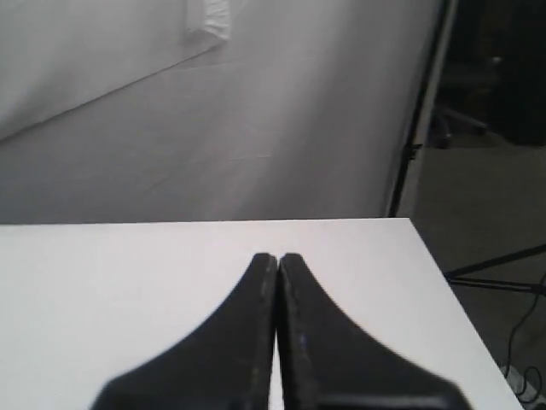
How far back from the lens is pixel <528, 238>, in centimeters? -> 196.7 centimeters
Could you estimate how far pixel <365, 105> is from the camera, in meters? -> 1.029 meters
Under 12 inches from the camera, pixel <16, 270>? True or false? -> false
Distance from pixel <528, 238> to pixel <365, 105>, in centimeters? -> 141.0 centimeters
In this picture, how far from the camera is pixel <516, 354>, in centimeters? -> 137.2 centimeters
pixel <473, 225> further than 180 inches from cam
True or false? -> false
